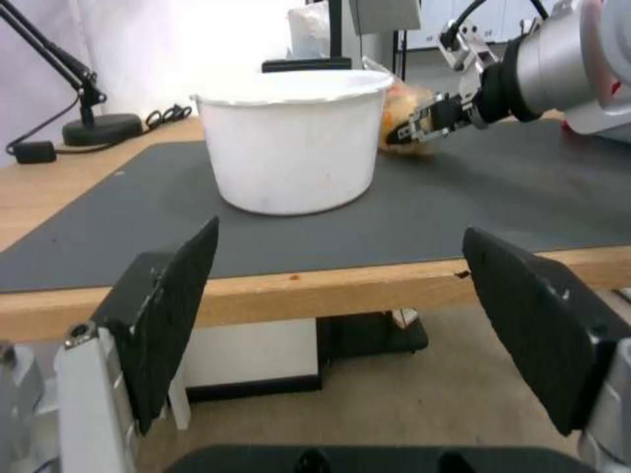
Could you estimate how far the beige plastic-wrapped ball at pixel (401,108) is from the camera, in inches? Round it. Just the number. 18
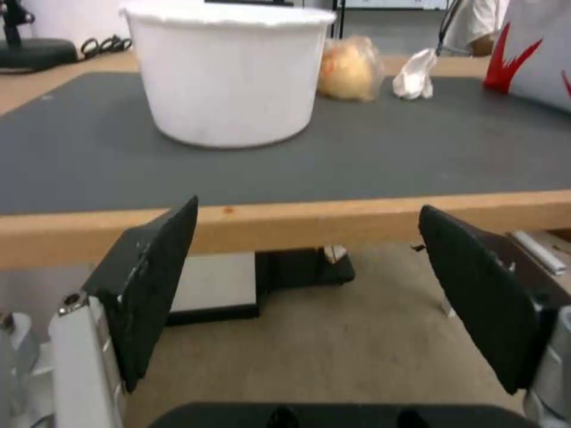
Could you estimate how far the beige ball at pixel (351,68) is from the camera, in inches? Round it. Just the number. 17
